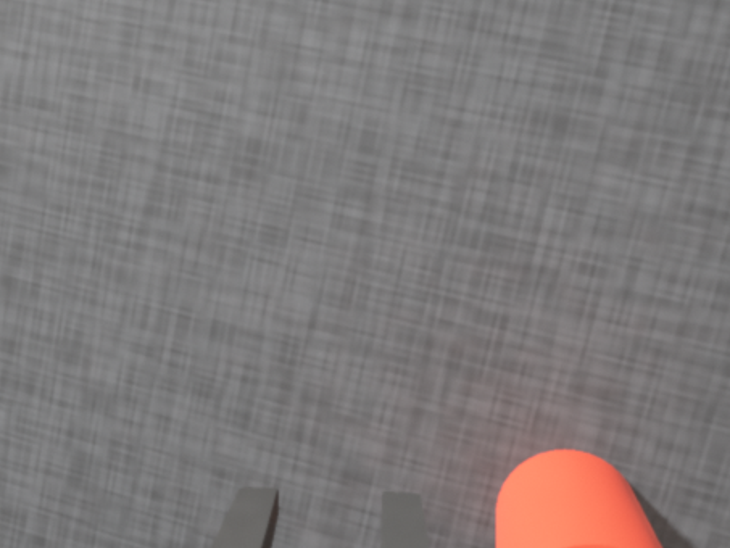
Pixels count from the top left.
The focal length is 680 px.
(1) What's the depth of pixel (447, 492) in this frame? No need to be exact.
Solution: 16 cm
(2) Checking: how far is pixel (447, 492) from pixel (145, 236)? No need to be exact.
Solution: 10 cm
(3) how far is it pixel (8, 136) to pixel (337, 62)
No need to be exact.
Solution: 9 cm
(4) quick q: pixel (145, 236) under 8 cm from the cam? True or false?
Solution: false
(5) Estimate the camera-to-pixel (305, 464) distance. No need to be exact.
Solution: 17 cm
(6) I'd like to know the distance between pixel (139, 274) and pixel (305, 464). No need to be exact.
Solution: 6 cm
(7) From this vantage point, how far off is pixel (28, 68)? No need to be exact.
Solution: 17 cm
